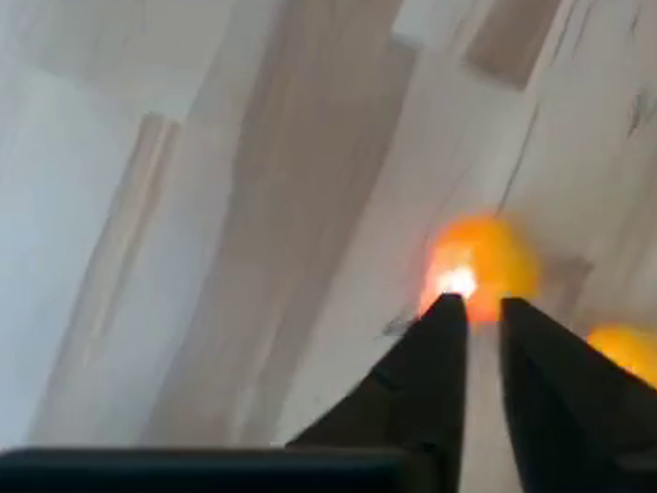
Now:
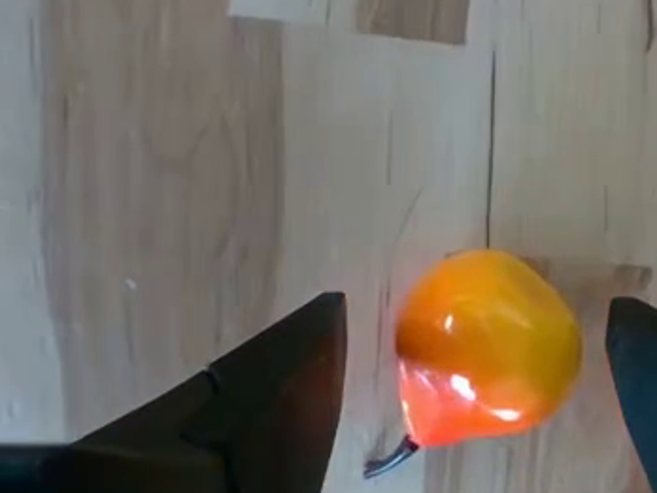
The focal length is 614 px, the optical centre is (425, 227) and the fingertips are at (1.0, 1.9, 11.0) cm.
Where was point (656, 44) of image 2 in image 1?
[637, 127]
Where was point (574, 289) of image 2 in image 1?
[544, 262]
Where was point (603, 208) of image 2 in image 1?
[575, 218]
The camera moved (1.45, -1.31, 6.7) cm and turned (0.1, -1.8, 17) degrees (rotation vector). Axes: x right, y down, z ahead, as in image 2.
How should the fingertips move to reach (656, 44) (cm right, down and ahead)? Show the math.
Match in image 1: (637, 127)
Lens distortion: small
With the camera's turn undone = (637, 127) rotated by (-0.1, 1.8, -17) degrees = (620, 66)
Disparity in x = 620 - 656 = -36 px
Pixels from centre = 620 - 425 = 195 px
Depth = (focal length × move right - pixels from centre × move ahead) / disparity = (614 × 1.45 - 195 × 6.7) / (-36) = (890.3 - 1306.5) / (-36) = -416.2 / (-36) = 11.6 cm
Right of the camera = (x - centre x) × depth / focal length = (656 - 425) × 11.6 / 614 = 4.4 cm
Down from the camera = (y - centre y) × depth / focal length = (44 - 227) × 11.6 / 614 = -3.5 cm
Offset = (right, down, depth) - fingertips = (4.4, -3.5, 11.6) - (1.0, 1.9, 11.0) = (3.4, -5.4, 0.6) cm
Is that point where the fingertips would close? no
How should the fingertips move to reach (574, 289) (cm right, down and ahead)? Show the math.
Match in image 1: (544, 262)
Lens distortion: small
With the camera's turn undone = (544, 262) rotated by (-0.1, 1.8, -17) degrees = (569, 224)
Disparity in y = 224 - 289 = -65 px
Pixels from centre = 224 - 227 = -3 px
Depth = (focal length × move down - pixels from centre × move ahead) / disparity = (614 × (-1.31) - (-3) × 6.7) / (-65) = (-804.34 - (-20.1)) / (-65) = -784.24 / (-65) = 12.1 cm
Right of the camera = (x - centre x) × depth / focal length = (574 - 425) × 12.1 / 614 = 2.9 cm
Down from the camera = (y - centre y) × depth / focal length = (289 - 227) × 12.1 / 614 = 1.2 cm
Offset = (right, down, depth) - fingertips = (2.9, 1.2, 12.1) - (1.0, 1.9, 11.0) = (1.9, -0.7, 1.1) cm
Is that point where the fingertips would close? maybe
